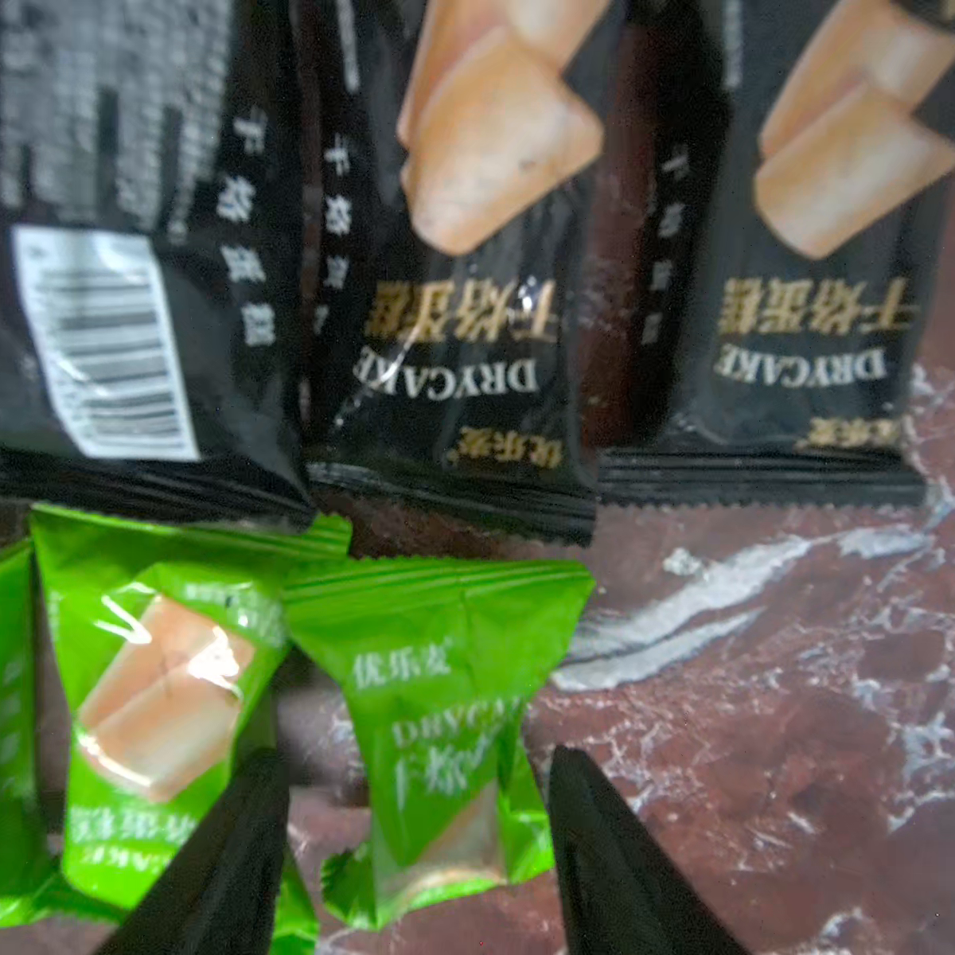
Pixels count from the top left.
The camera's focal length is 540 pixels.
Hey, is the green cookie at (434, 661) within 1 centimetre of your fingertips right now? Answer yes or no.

no

